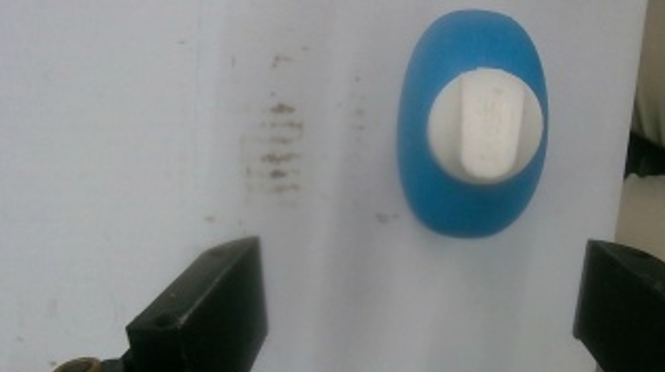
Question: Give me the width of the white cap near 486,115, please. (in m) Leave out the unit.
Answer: 0.032

